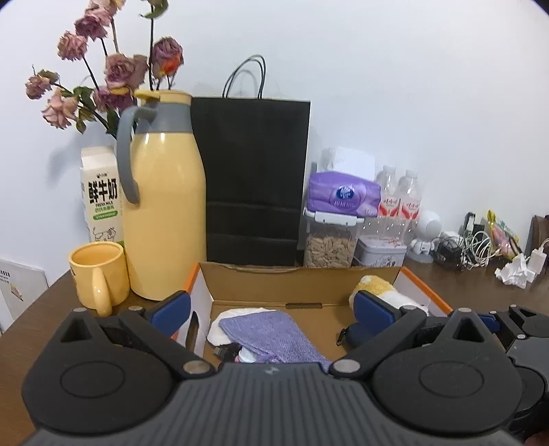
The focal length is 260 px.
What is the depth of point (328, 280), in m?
0.377
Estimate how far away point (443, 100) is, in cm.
52.3
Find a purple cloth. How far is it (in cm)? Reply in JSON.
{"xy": [271, 335], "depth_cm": 26.9}
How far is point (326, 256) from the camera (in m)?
0.492
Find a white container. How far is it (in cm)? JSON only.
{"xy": [332, 234], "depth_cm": 48.2}
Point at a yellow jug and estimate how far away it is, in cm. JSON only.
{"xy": [161, 169], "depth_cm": 31.1}
